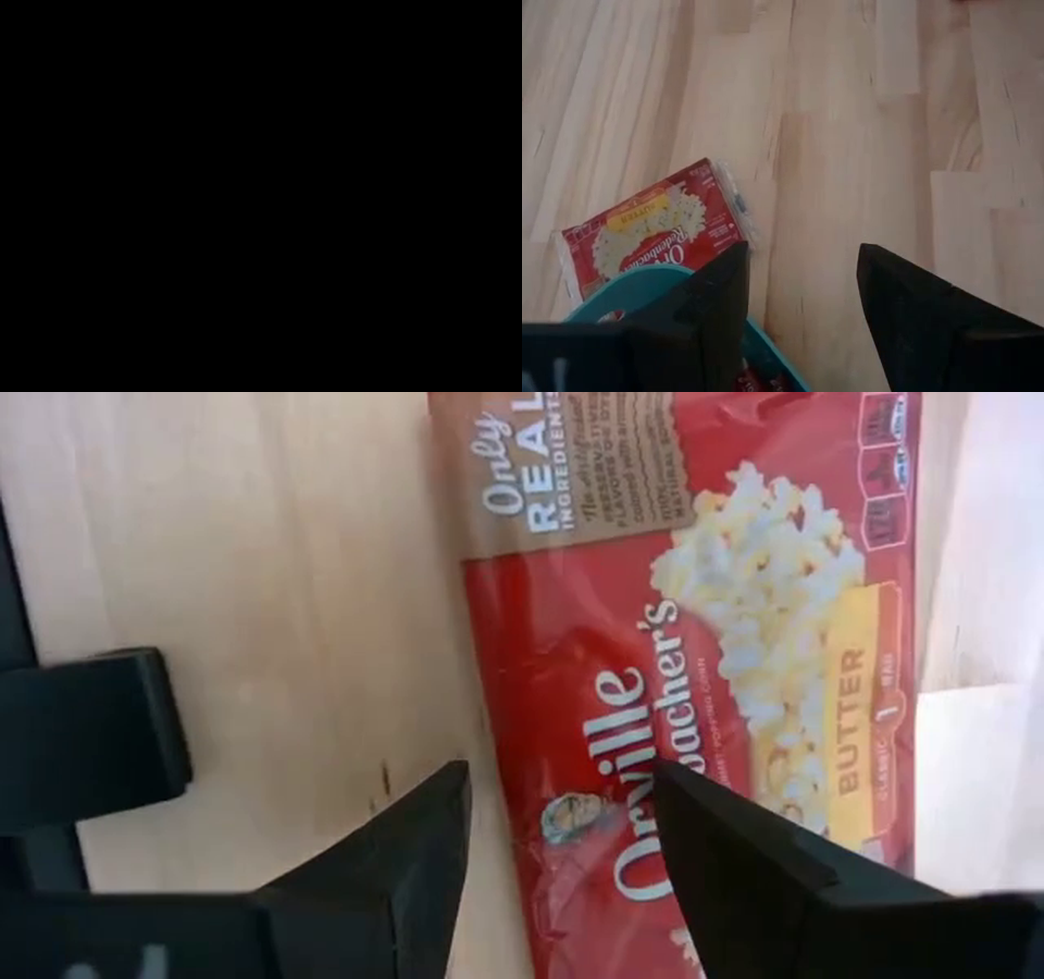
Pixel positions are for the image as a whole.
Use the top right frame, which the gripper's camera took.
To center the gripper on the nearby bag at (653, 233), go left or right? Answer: left
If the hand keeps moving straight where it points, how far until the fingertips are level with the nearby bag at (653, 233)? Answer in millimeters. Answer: 190
